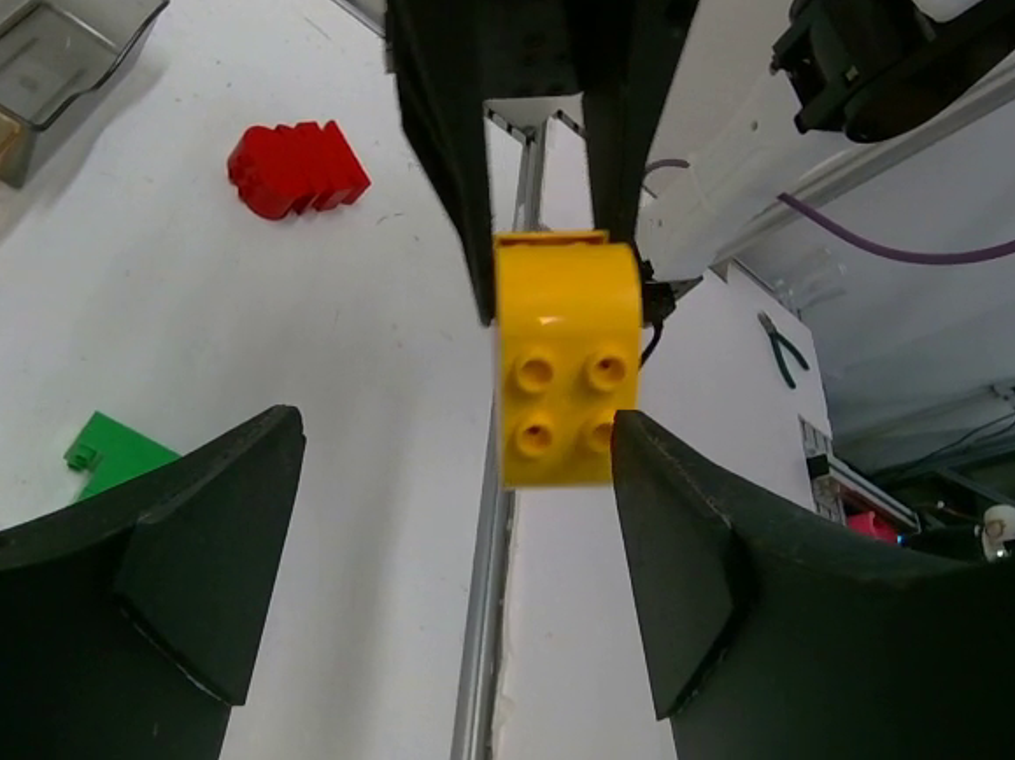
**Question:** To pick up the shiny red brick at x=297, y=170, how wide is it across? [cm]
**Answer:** 6.8 centimeters wide.

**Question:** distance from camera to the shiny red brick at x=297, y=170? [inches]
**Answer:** I'd say 20.3 inches.

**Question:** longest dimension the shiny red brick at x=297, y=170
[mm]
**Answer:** Estimated 103 millimeters.

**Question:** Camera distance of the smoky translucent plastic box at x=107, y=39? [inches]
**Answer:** 19.3 inches.

